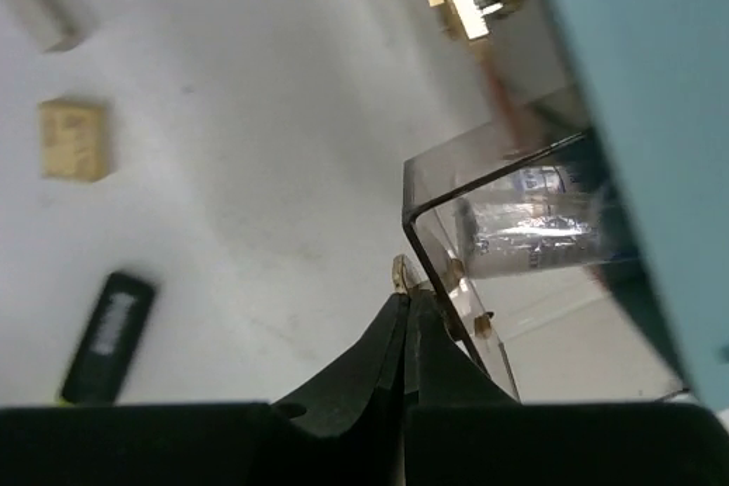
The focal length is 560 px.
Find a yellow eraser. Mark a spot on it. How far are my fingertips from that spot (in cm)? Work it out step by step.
Where the fingertips would meet: pixel (413, 303), depth: about 14.9 cm
Yellow eraser: pixel (72, 128), depth: about 23.3 cm
Forward = object depth - fingertip depth = 23.3 - 14.9 = 8.4 cm
Right of the fingertips: about -14.8 cm
Down from the fingertips: about -6.3 cm
Straight-line distance = sqrt(forward^2 + right^2 + down^2) = sqrt(8.4^2 + (-14.8)^2 + (-6.3)^2) = 18.1 cm
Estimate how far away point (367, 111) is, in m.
0.25
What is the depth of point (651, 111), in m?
0.11
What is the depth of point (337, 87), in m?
0.25
